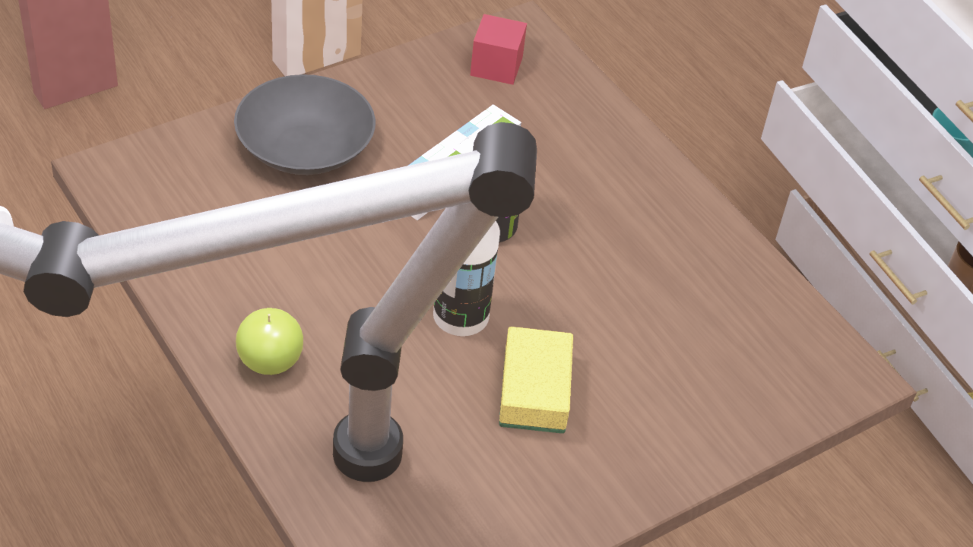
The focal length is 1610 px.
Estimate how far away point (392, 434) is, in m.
1.620
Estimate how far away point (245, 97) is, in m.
1.928
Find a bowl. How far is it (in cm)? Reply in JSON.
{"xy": [305, 123], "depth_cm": 196.5}
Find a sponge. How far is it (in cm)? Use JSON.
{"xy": [537, 380], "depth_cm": 167.7}
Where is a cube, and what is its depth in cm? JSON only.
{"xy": [498, 49], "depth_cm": 201.6}
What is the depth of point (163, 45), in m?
3.396
